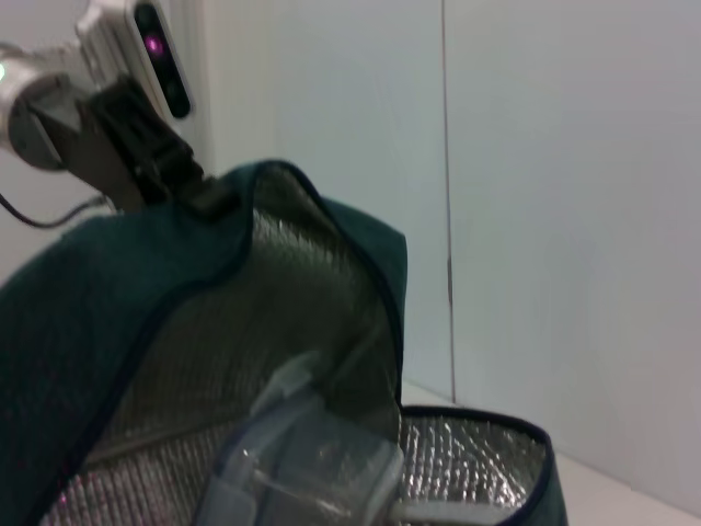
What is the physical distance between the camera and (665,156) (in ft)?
1.380

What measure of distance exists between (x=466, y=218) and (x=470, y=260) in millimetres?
38

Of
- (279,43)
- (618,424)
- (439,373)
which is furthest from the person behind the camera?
(279,43)

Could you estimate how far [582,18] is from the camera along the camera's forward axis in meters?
0.454

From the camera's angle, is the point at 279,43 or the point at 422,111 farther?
the point at 279,43

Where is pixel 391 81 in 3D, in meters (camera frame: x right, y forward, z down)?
(0.032, 0.645, -0.178)

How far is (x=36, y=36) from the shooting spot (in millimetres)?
1159

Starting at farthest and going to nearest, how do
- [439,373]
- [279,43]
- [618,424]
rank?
[279,43], [439,373], [618,424]

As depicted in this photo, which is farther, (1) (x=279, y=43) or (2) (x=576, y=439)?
(1) (x=279, y=43)

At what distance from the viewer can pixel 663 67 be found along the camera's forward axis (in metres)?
0.411

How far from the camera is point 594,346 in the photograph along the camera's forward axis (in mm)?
500

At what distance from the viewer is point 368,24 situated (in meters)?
0.665

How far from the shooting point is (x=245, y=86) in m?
0.956

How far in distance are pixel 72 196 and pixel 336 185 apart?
674mm

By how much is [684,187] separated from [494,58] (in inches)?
7.32

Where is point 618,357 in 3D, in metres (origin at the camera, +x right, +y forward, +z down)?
(0.188, 0.484, 0.067)

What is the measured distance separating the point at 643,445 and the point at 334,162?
0.437 meters

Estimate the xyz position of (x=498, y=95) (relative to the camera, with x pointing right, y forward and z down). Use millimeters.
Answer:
(112, 529, -134)

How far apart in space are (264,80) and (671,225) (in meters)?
0.611

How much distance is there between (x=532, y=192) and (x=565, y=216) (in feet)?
0.115

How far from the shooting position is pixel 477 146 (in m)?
0.559

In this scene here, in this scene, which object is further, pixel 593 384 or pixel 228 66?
pixel 228 66

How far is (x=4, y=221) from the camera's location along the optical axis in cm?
121.2
